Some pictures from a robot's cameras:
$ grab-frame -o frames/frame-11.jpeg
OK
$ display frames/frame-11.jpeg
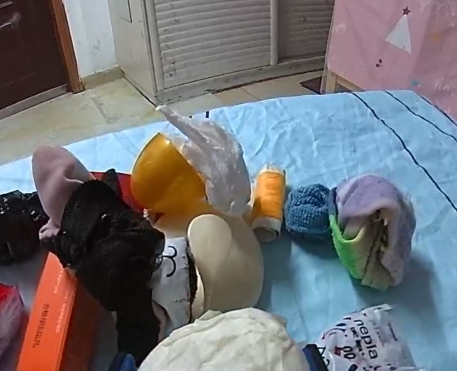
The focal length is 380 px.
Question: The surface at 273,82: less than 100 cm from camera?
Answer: nope

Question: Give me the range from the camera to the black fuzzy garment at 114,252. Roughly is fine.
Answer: The black fuzzy garment at 114,252 lies at roughly 13 cm from the camera.

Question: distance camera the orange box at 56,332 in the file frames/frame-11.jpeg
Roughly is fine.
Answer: The orange box at 56,332 in the file frames/frame-11.jpeg has a depth from the camera of 14 cm.

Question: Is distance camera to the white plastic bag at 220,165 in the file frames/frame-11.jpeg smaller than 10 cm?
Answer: nope

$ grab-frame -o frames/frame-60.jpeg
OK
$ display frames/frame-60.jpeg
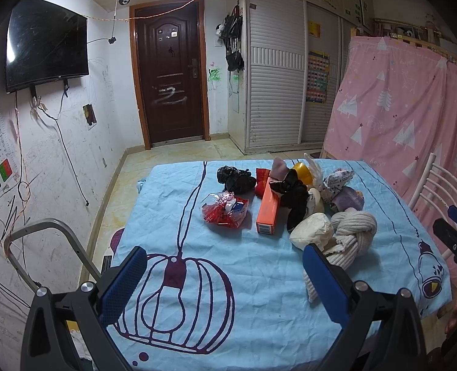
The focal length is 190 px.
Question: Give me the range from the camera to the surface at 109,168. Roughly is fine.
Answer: From the lens, the surface at 109,168 is about 164 cm away.

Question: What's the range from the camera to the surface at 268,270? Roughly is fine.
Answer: The camera is separated from the surface at 268,270 by 20 cm.

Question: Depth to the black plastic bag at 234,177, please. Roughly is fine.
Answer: The black plastic bag at 234,177 sits 30 cm from the camera.

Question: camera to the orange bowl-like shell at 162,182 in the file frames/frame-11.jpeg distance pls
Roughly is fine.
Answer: From the lens, the orange bowl-like shell at 162,182 in the file frames/frame-11.jpeg is about 19 cm away.

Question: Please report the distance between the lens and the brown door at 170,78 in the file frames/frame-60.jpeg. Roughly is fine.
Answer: Looking through the camera, the brown door at 170,78 in the file frames/frame-60.jpeg is about 200 cm away.

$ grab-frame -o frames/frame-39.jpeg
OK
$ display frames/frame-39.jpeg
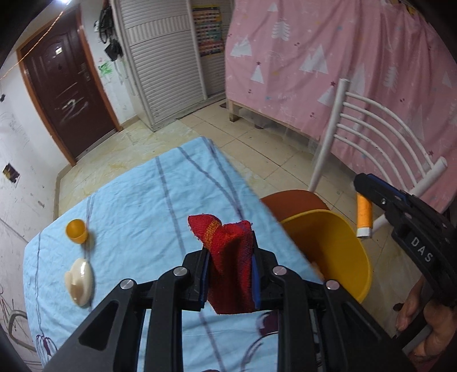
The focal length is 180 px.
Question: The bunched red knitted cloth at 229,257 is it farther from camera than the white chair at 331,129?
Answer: nope

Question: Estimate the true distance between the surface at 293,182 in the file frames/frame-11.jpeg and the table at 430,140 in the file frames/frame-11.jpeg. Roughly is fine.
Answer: A straight line from the surface at 293,182 in the file frames/frame-11.jpeg to the table at 430,140 in the file frames/frame-11.jpeg would be 15 cm long.

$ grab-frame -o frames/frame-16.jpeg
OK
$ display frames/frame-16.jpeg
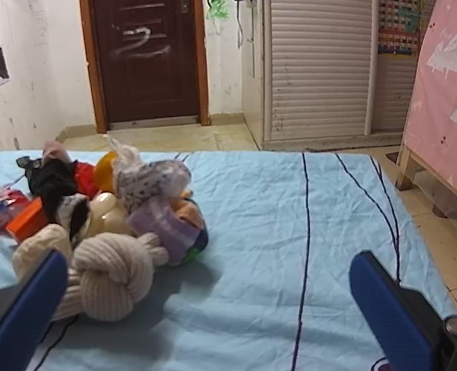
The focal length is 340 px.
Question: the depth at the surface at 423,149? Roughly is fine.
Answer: From the lens, the surface at 423,149 is about 148 cm away.

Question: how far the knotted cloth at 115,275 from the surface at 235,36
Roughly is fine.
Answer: The distance separating the knotted cloth at 115,275 and the surface at 235,36 is roughly 244 cm.

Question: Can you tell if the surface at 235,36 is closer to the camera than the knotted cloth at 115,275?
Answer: nope

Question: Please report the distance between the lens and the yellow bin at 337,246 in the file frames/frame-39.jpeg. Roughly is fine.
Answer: The camera depth at the yellow bin at 337,246 in the file frames/frame-39.jpeg is 36 cm.

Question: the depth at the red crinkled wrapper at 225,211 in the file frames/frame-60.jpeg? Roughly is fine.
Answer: Relative to the camera, the red crinkled wrapper at 225,211 in the file frames/frame-60.jpeg sits at a depth of 25 cm.

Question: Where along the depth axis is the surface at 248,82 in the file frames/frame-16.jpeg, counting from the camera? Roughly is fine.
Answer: The surface at 248,82 in the file frames/frame-16.jpeg is at a depth of 231 cm.

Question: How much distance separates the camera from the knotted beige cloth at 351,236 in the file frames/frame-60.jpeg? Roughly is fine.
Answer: The z-distance from the camera to the knotted beige cloth at 351,236 in the file frames/frame-60.jpeg is 19 cm.

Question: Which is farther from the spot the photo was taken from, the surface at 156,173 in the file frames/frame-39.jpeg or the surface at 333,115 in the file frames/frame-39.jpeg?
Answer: Looking at the surface at 156,173 in the file frames/frame-39.jpeg and the surface at 333,115 in the file frames/frame-39.jpeg, the one further back is the surface at 333,115 in the file frames/frame-39.jpeg.

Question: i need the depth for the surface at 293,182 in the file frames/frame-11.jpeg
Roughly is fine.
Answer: The camera is separated from the surface at 293,182 in the file frames/frame-11.jpeg by 26 cm.

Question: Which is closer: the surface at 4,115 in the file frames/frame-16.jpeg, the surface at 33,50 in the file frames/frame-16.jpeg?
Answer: Looking at the surface at 4,115 in the file frames/frame-16.jpeg and the surface at 33,50 in the file frames/frame-16.jpeg, what sits nearer the lens is the surface at 4,115 in the file frames/frame-16.jpeg.

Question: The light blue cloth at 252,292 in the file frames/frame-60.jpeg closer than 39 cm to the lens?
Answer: yep

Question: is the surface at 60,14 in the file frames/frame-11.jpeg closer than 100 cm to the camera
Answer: nope

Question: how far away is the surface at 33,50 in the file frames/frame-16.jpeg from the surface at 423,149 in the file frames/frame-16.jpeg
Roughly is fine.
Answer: The distance from the surface at 423,149 in the file frames/frame-16.jpeg to the surface at 33,50 in the file frames/frame-16.jpeg is 243 cm.

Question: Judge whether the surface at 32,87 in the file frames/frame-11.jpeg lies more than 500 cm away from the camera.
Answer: nope

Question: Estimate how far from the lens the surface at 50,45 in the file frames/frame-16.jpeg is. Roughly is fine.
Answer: The camera sees the surface at 50,45 in the file frames/frame-16.jpeg at a depth of 216 cm.

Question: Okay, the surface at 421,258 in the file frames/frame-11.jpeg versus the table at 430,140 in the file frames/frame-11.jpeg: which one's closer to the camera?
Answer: Of the table at 430,140 in the file frames/frame-11.jpeg and the surface at 421,258 in the file frames/frame-11.jpeg, the one nearer the lens is the surface at 421,258 in the file frames/frame-11.jpeg.

